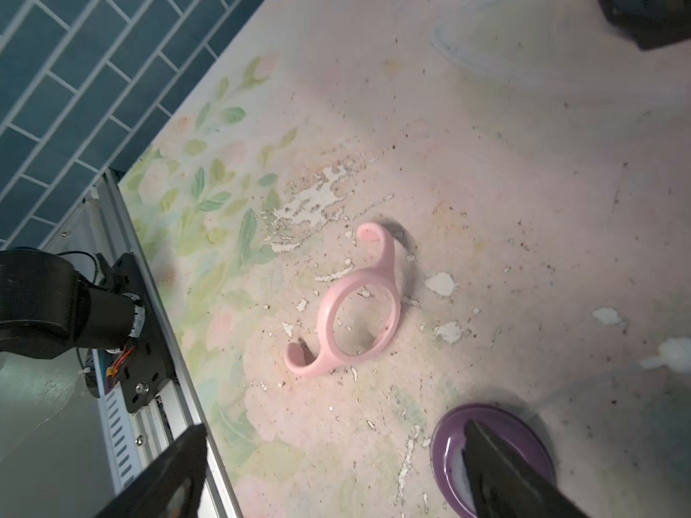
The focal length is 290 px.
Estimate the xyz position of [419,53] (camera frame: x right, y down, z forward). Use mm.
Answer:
(74, -193, 307)

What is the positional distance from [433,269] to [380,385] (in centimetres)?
9.6

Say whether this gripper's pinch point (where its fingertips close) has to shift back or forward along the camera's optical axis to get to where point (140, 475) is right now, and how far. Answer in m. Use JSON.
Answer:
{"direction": "back", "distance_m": 0.028}

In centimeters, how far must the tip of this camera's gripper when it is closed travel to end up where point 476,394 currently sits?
14.9

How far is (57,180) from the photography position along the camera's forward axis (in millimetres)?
452

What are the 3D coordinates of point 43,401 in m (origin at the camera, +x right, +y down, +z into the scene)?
(-0.421, 0.185, 0.373)

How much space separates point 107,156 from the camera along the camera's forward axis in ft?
1.561

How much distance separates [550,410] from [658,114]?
203mm

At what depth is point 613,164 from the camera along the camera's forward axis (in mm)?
217

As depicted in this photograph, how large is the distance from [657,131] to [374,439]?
0.922 ft

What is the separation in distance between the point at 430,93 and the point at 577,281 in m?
0.196

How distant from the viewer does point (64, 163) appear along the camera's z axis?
44.6 centimetres

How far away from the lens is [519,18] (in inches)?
10.96

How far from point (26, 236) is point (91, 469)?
1.314ft

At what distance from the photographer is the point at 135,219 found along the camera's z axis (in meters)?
0.415

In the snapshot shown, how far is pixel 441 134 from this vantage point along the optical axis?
27.2 centimetres

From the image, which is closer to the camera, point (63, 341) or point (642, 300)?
point (642, 300)

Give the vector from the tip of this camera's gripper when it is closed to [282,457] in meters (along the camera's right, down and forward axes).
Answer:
(-0.048, 0.102, 0.144)

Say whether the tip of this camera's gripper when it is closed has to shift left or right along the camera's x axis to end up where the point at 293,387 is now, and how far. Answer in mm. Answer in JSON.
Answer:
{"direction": "left", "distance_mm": 41}

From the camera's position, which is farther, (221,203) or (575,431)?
(221,203)

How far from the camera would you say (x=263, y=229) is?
0.316 m

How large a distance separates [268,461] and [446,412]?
0.153m

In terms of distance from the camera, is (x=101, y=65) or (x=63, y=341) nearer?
(x=63, y=341)

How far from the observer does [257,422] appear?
10.01 inches

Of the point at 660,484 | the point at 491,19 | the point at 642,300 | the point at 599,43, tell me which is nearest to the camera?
the point at 660,484

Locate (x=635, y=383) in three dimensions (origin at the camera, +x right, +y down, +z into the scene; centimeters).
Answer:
(16.8, 6.8, 17.8)

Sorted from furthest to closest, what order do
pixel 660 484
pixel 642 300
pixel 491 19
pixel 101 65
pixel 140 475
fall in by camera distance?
pixel 101 65
pixel 491 19
pixel 642 300
pixel 660 484
pixel 140 475
